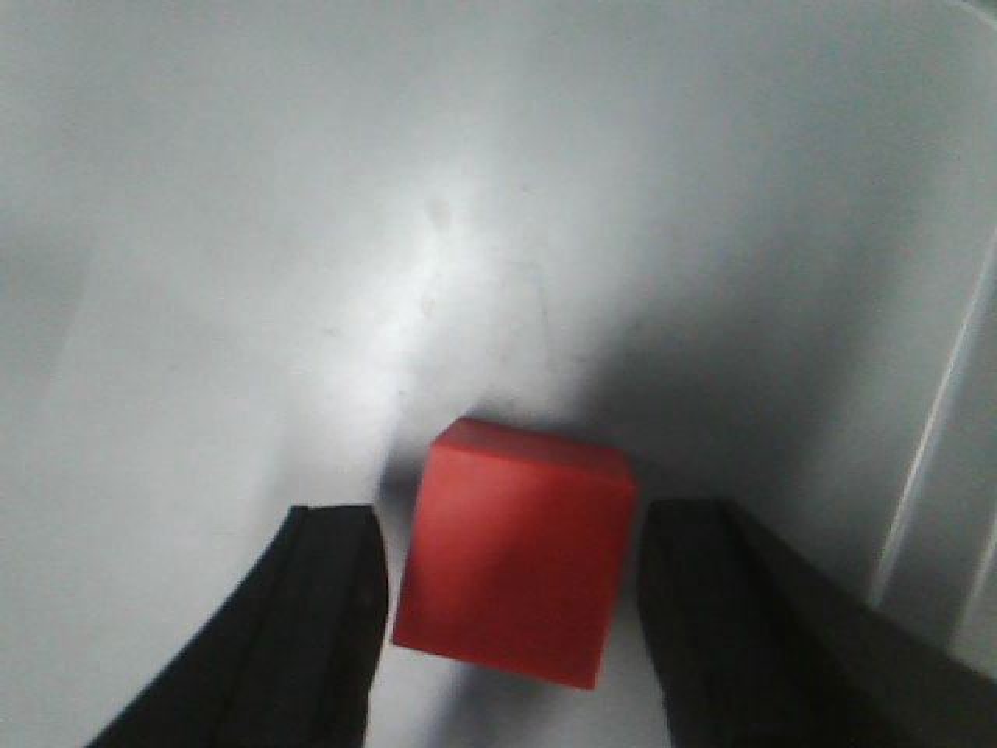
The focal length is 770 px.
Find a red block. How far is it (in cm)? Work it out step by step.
Position in the image: (524, 513)
Opposite edges: (413, 529), (619, 573)
Size in pixels = √((619 - 413)² + (573 - 529)²) = 211 px
Real size ≈ 3.4 cm
Depth = focal length × real size / size in pixels = 770 × 3.4 / 211 = 12.4 cm
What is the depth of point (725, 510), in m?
0.11
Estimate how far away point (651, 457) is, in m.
0.16
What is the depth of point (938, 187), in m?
0.15
